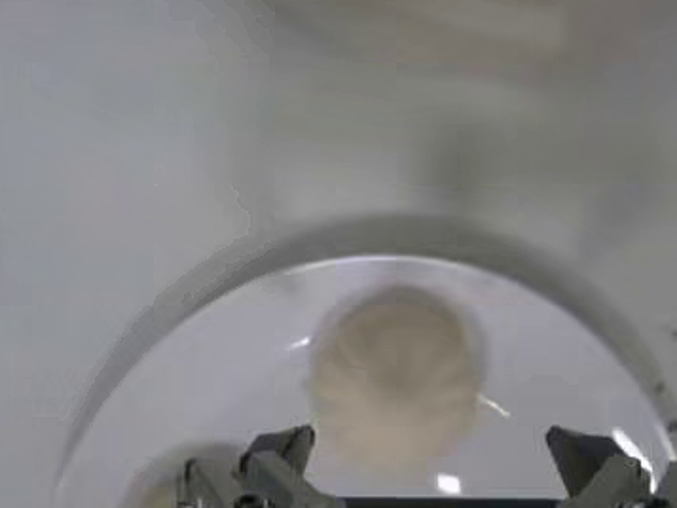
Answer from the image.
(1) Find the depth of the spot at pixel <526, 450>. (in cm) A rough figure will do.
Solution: 30 centimetres
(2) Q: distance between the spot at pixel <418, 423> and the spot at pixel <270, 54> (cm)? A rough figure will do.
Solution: 20 centimetres
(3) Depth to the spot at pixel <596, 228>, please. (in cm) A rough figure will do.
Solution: 31 centimetres
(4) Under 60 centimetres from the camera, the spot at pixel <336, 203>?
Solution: Yes
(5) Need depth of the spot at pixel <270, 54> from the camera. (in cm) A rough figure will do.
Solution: 33 centimetres
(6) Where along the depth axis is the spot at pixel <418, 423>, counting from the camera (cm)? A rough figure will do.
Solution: 30 centimetres
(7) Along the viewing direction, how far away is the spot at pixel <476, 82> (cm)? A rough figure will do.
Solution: 32 centimetres
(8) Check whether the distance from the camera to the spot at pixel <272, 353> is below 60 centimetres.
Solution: Yes
